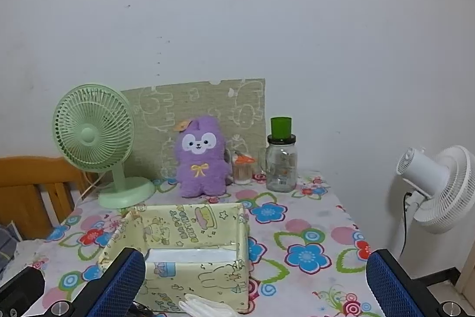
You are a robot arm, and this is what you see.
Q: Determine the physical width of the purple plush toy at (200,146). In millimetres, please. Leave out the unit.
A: 127
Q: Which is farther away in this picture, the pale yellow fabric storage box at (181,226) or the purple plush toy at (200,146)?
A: purple plush toy
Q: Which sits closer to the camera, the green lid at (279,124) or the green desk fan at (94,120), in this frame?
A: green desk fan
